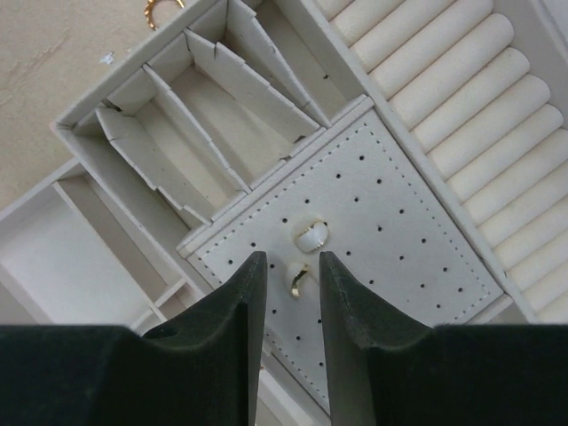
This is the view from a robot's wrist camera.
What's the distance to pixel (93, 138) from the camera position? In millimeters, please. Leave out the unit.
152
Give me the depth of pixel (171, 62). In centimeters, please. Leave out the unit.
15.5
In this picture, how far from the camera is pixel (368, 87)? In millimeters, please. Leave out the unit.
146
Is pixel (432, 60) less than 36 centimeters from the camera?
yes
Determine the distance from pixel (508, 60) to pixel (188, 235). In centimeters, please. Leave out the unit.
14.9
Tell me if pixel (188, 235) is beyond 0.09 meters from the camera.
yes
